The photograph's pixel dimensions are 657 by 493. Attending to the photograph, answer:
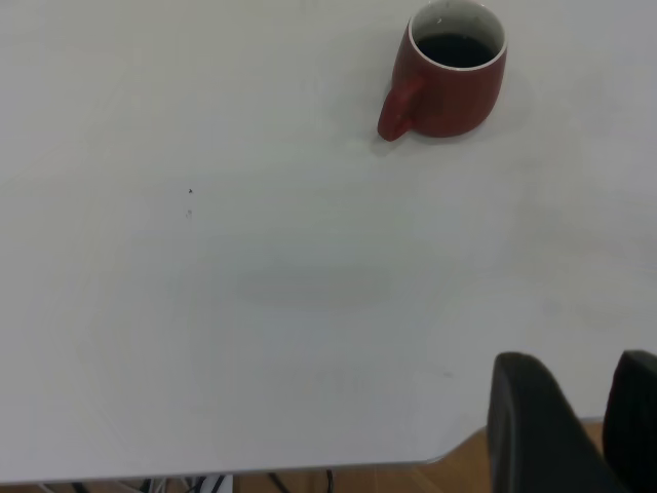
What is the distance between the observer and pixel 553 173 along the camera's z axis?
0.56 metres

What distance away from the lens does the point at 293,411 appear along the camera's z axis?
0.47m

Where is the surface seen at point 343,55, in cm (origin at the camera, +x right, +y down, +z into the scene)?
(0.8, -19.3, 61.4)

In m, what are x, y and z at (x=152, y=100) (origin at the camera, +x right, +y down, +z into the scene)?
(-0.172, -0.145, 0.594)

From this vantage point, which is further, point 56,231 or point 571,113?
point 571,113

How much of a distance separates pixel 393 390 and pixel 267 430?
0.322ft

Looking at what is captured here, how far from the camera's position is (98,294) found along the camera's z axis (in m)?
0.51

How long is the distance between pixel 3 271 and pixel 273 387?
0.806 ft

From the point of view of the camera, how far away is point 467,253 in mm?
522

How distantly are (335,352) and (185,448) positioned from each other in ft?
0.42

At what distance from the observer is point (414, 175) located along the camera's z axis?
555 mm

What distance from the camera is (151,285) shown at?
0.51m

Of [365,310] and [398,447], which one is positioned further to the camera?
[365,310]

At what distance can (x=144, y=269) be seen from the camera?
52.0cm

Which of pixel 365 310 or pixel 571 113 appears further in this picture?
pixel 571 113

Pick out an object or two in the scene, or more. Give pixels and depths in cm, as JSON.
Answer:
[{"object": "red cup", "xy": [452, 77], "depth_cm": 49.8}]

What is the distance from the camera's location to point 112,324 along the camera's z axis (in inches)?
19.71

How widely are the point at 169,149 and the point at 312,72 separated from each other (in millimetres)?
155
